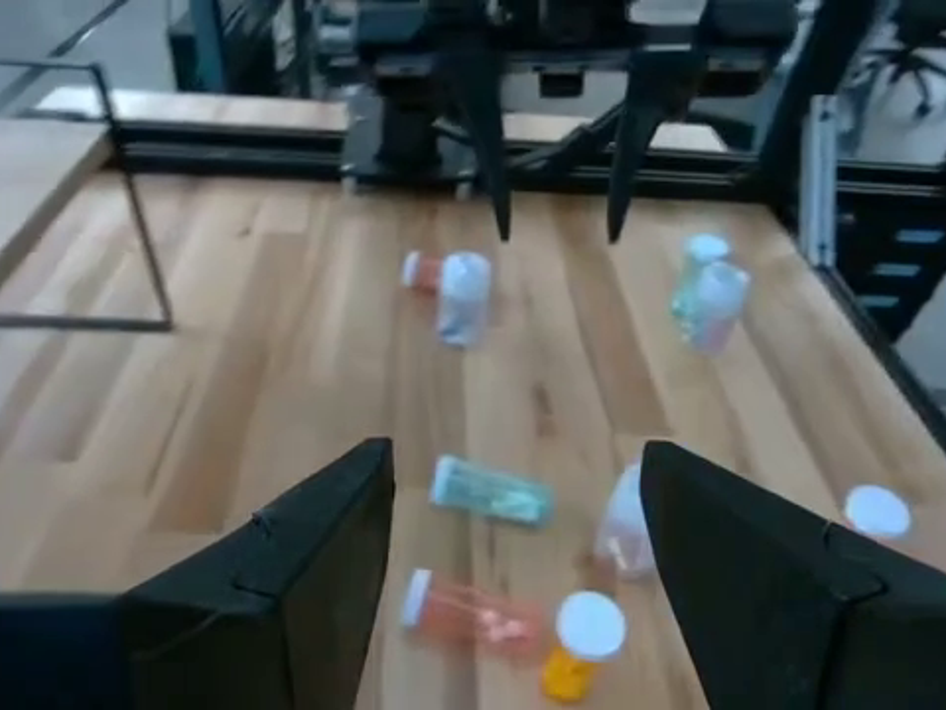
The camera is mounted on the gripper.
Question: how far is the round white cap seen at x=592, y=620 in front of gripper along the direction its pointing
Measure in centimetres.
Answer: 10.3cm

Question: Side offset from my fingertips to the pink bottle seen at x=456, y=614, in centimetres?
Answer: left 1.8cm

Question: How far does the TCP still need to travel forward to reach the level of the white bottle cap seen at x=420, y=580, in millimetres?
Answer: 159mm

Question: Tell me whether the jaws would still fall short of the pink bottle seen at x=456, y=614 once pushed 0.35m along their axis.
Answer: no

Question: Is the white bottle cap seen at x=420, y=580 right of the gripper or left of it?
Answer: left

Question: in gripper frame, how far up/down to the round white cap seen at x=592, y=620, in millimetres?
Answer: down 125mm

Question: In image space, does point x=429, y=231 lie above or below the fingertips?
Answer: above

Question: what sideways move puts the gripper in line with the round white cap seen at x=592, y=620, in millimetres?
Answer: right 37mm

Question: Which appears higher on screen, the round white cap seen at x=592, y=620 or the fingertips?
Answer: the fingertips

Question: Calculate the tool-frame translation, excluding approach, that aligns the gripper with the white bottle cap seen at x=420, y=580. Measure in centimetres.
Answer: left 3.5cm and down 15.1cm

